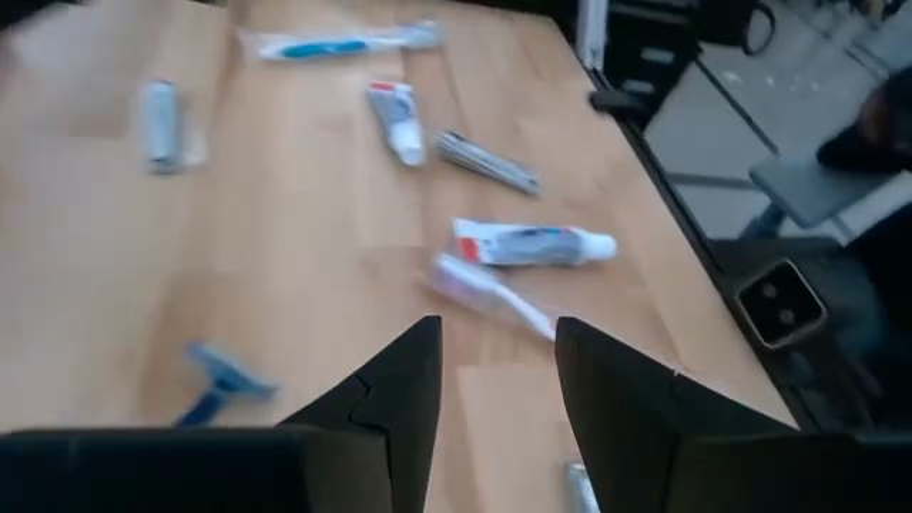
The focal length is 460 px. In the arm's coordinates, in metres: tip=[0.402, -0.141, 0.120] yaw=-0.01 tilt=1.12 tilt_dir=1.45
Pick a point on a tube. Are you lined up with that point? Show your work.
Tube: at (492, 244)
Going straight down, the gripper lands at: (420, 498)
Gap right in the picture ≈ 0.032 m
Gap up in the picture ≈ 0.139 m
Picture right, in the arm's axes = (cos(yaw), sin(yaw)) = (cos(-0.01), sin(-0.01)) = (1.000, -0.010)
Picture up, in the arm's axes = (-sin(yaw), cos(yaw)) = (0.010, 1.000)
Move = gap right × picture right + gap up × picture up = 0.032 × (1.000, -0.010) + 0.139 × (0.010, 1.000) = (0.033, 0.139) m
New position = tip + move = (0.402, -0.141) + (0.033, 0.139) = (0.435, -0.002) m
Distance to move = √(0.033² + 0.139²) = 0.143 m
Lined up (within 0.02 m)? 0.143 ≥ 0.02, so no
